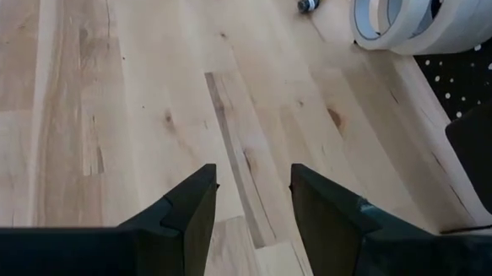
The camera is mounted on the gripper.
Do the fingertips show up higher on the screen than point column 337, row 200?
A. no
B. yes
B
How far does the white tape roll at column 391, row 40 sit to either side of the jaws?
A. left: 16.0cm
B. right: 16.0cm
B
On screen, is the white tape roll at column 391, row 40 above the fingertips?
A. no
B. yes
B
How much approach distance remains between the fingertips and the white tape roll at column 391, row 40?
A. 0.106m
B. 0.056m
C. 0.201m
C
